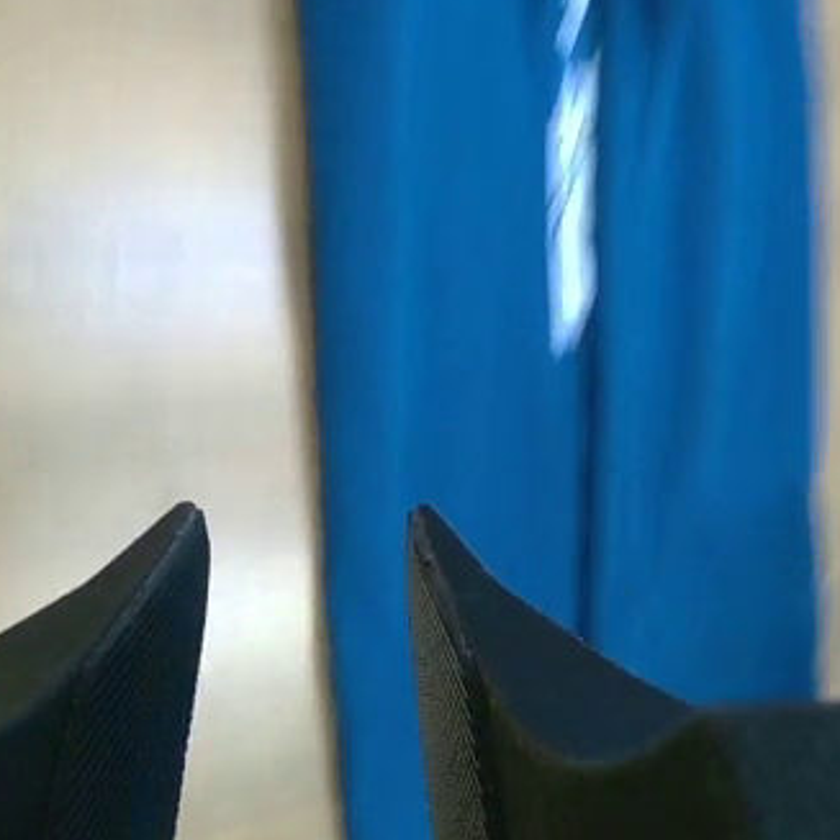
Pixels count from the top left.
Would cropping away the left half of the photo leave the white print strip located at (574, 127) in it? yes
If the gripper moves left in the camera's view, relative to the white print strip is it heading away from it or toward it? away from it
